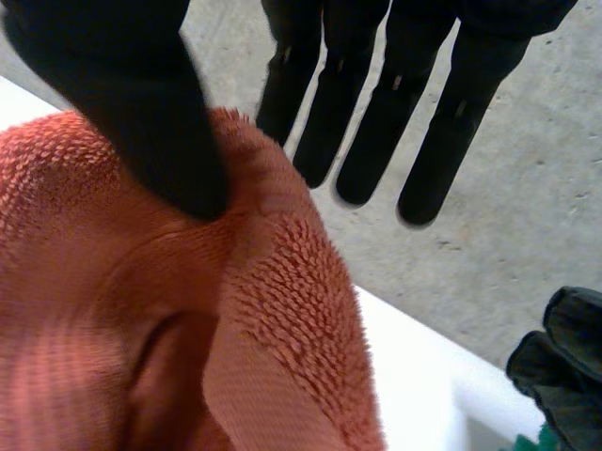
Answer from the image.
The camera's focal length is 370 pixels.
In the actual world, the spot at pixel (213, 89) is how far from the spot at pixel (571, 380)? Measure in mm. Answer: Roughly 515 mm.
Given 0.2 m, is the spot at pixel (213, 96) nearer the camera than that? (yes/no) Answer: no
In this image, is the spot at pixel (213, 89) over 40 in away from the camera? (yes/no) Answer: no
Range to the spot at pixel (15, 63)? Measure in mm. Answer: Looks like 628 mm.
